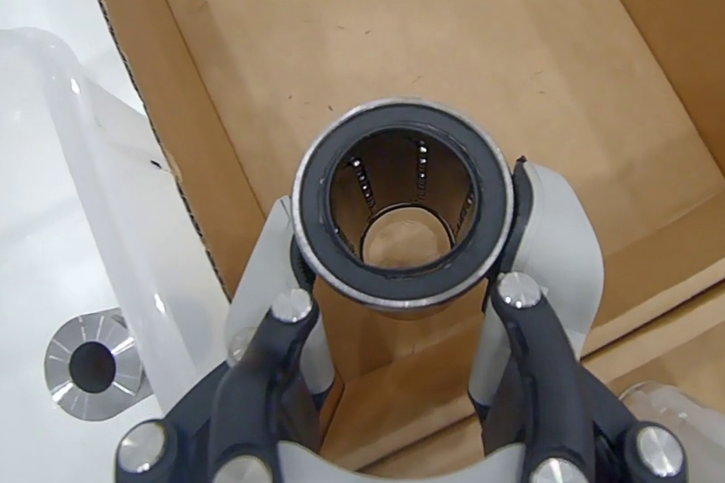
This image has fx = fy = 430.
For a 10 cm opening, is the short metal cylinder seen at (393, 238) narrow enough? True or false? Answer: true
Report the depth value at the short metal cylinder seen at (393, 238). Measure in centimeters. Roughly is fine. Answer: approximately 19 cm
